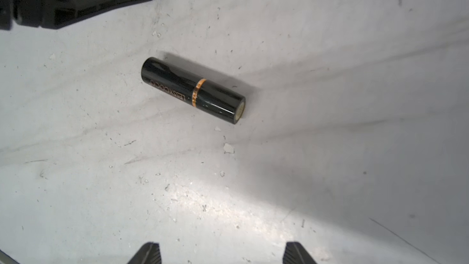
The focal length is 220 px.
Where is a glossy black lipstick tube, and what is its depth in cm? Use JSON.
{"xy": [218, 100], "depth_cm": 14.0}
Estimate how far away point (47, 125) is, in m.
0.226
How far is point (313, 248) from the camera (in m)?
0.141
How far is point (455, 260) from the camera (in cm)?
11.7
